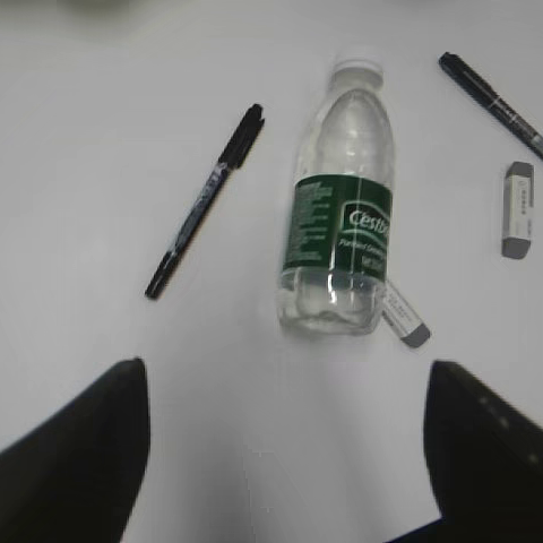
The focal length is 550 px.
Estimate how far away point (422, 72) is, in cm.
39.9
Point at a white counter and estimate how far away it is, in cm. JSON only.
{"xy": [49, 136], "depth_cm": 34.3}
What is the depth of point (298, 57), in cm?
38.6
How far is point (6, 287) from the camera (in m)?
0.318
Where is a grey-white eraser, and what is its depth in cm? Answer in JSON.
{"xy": [406, 318], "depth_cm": 34.2}
